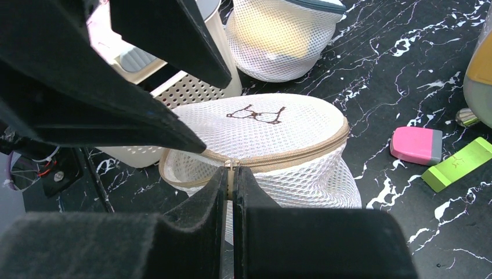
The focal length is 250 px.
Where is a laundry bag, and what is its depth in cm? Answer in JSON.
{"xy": [279, 132], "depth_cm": 19.6}
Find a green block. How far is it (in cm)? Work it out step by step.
Position in the image: (443, 174)
Opposite edges: (453, 155), (465, 174)
Apparent size = sqrt((465 - 453)**2 + (174 - 155)**2) = 22 px
Physical size ~ 2.5 cm
Depth = focal length * physical size / apparent size = 250 * 2.5 / 22 = 28.4 cm
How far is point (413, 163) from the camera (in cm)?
31.3
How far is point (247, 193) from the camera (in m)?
0.096
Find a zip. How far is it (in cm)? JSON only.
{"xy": [261, 164], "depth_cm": 15.6}
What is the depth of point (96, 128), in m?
0.118
